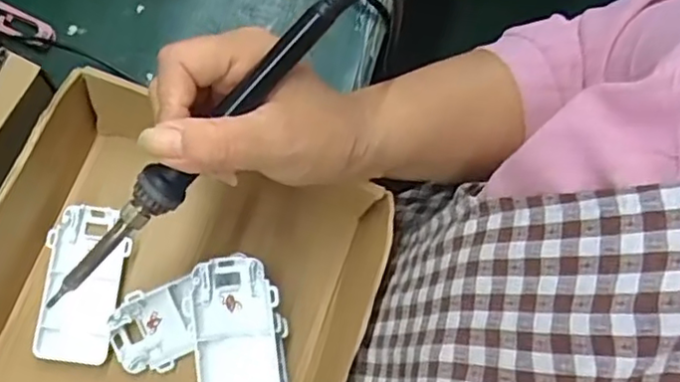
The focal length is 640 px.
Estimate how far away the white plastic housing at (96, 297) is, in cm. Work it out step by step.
Endpoints: (94, 205), (73, 363)
Actual span ≈ 10.2 cm
Span in the image = sqrt((94 - 73)^2 + (363 - 205)^2) = 159 px
Distance = focal length * actual span / span in the image = 640 * 10.2 / 159 = 41.1 cm
